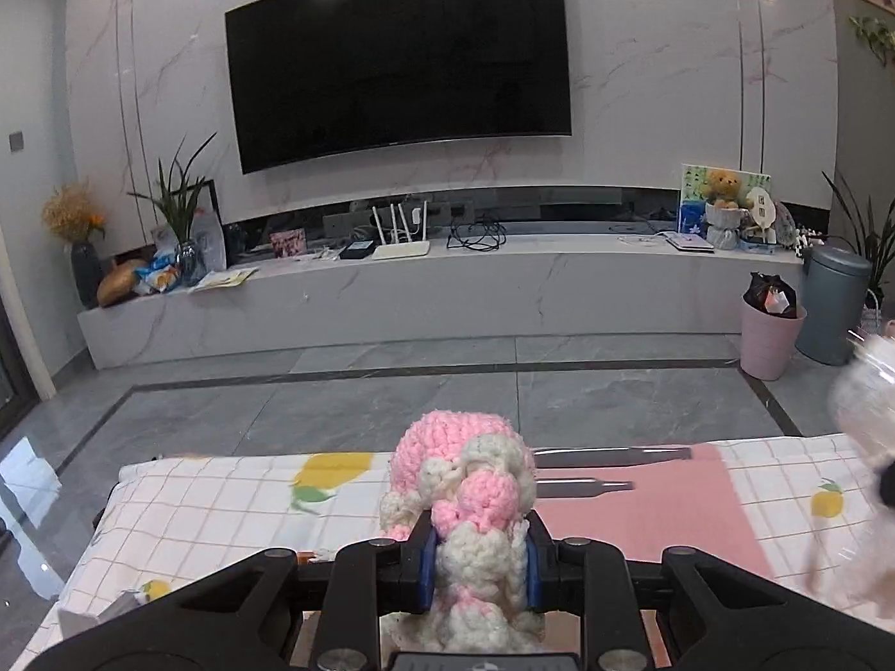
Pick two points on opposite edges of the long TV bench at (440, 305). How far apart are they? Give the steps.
True size ≈ 31.2 cm
Edge pixels: (437, 246), (442, 339)
Size in pixels = √((442 − 437)² + (339 − 246)²) = 93 px
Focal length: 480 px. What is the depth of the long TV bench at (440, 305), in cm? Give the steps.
Depth = focal length × true size / size in pixels = 480 × 31.2 / 93 = 161.0 cm
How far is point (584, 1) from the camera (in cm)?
113.8
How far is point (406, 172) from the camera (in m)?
1.521
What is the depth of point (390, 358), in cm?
152.6
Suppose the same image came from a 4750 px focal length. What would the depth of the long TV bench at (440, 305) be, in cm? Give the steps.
Depth = focal length × true size / size in pixels = 4750 × 31.2 / 93 = 1593.5 cm
